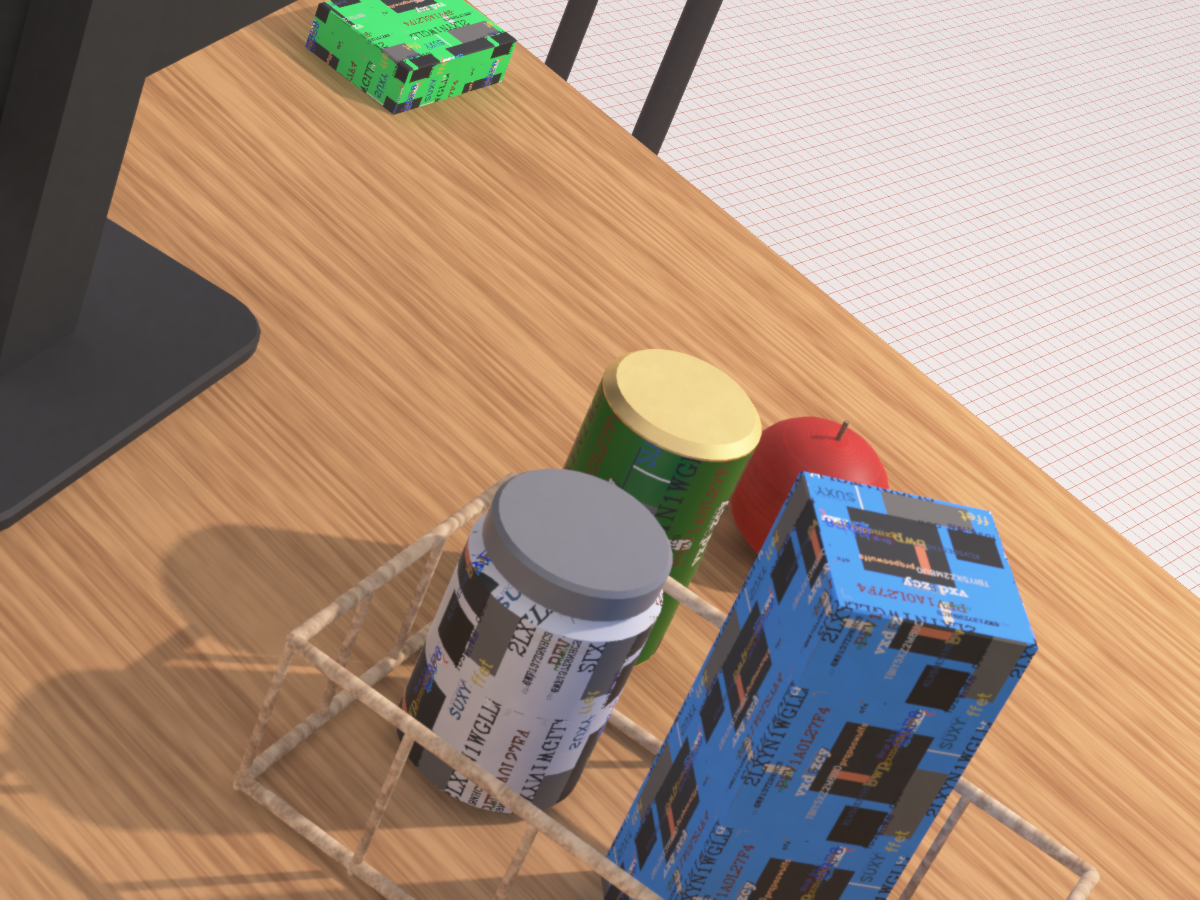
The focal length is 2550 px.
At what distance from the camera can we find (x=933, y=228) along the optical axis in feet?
9.109

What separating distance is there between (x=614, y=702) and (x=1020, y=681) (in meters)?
0.264

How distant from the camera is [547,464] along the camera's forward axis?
113.9 centimetres

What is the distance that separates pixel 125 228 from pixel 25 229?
176 mm

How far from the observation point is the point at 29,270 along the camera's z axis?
1.008 m

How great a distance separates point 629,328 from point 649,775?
0.373 metres

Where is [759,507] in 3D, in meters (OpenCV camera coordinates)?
(0.069, 0.025, 1.107)

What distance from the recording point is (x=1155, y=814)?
1.094 meters

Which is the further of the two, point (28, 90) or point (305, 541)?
point (305, 541)

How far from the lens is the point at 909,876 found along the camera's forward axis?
1.009m

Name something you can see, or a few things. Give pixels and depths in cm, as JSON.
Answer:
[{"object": "jar", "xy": [537, 634], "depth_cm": 89.8}]

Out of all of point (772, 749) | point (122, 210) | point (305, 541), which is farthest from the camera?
point (122, 210)

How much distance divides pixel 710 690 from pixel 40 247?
33.1 centimetres

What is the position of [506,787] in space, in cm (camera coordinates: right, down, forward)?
(-3.1, 11.3, 85.6)

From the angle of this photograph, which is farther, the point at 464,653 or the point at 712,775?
the point at 464,653

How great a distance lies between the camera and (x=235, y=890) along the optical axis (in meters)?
0.884

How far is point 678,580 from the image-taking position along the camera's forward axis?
3.338 ft

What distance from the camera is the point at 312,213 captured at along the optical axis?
1.231 metres
